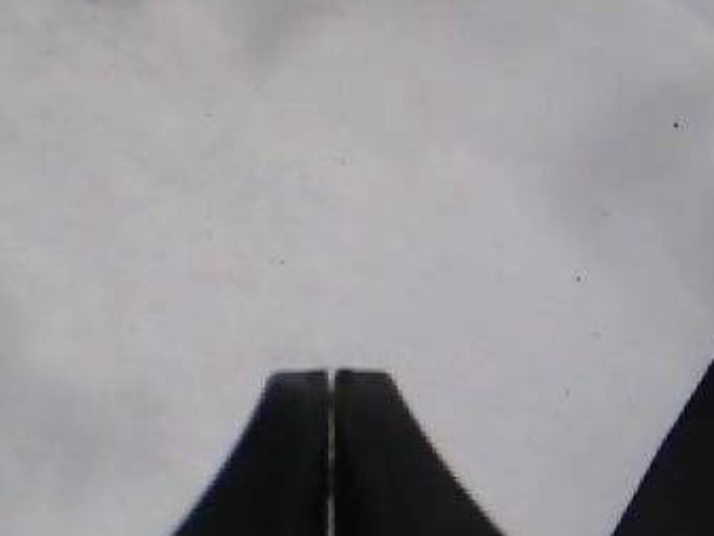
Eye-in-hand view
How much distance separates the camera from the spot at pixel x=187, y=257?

38.1 cm.

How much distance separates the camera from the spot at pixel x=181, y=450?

35.4 cm.

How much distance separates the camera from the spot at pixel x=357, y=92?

43.6 cm.

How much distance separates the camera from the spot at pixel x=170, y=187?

38.9 cm.

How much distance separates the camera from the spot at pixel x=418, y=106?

44.4 cm.

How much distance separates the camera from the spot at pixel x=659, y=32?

51.1 cm.

